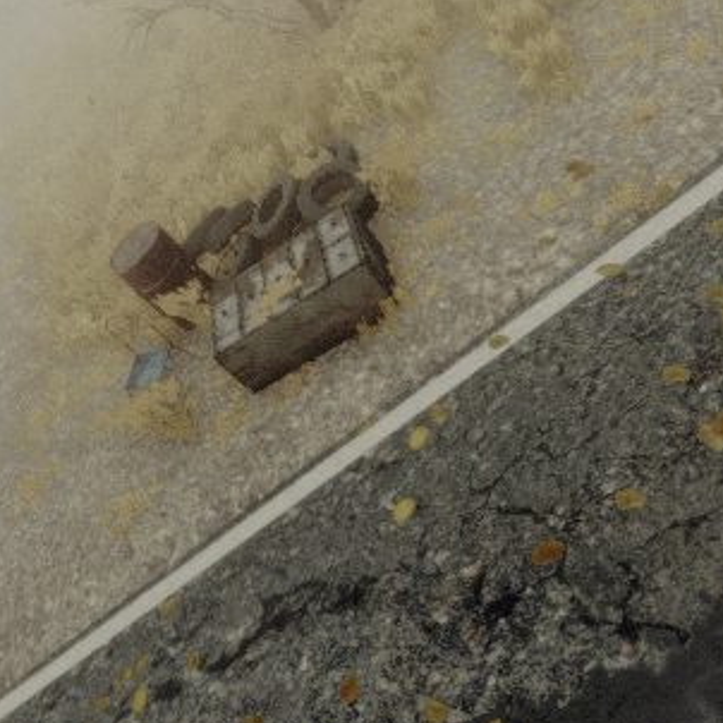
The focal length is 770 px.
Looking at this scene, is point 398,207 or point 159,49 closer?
point 398,207

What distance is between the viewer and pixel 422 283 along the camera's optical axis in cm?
560

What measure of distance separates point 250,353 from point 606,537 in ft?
9.34

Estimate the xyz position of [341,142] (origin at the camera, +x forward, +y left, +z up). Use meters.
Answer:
(6.99, 0.23, 1.92)

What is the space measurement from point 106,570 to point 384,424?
98.1 inches

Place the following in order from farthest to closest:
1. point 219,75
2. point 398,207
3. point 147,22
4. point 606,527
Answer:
point 219,75 > point 147,22 > point 398,207 > point 606,527

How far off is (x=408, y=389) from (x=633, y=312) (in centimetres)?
135

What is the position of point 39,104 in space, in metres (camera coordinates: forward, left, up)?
(13.65, 5.98, 4.76)

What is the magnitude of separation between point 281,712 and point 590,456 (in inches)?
78.8

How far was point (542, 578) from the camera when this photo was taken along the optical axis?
3.62 m

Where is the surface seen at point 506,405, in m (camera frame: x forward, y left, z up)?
(4.36, -0.75, -0.25)

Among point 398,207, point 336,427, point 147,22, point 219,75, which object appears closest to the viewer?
point 336,427

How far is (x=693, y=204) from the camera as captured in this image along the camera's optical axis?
15.0 ft

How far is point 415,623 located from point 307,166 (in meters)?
4.08

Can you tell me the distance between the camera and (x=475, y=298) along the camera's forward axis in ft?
17.1

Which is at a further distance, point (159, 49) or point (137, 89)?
point (159, 49)

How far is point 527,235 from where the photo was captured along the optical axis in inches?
210

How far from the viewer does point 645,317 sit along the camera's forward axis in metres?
4.26

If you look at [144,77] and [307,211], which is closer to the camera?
[307,211]

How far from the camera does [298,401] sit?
5551mm

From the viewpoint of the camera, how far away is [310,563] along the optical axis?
436cm

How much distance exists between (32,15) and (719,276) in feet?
76.7

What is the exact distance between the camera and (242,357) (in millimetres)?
5569
